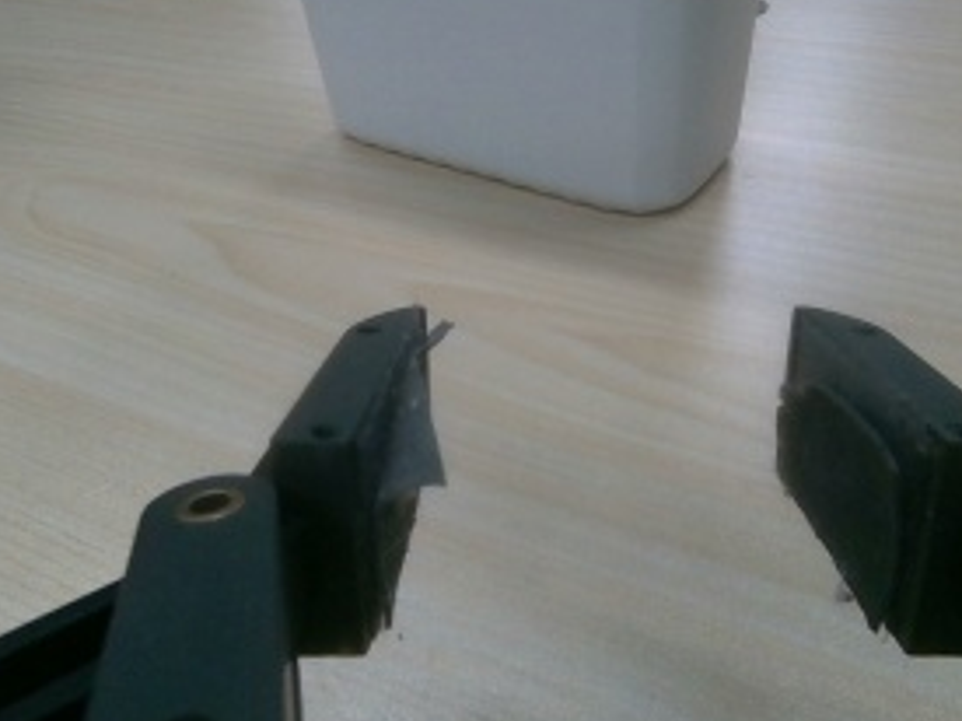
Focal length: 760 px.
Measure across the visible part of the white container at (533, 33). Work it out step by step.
True span ≈ 14.5 cm
Opposite edges: (316, 52), (750, 52)
Span in pixels = 750 - 316 = 434 px
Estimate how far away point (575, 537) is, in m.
0.149
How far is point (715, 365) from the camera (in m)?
0.184
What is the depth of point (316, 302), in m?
0.212
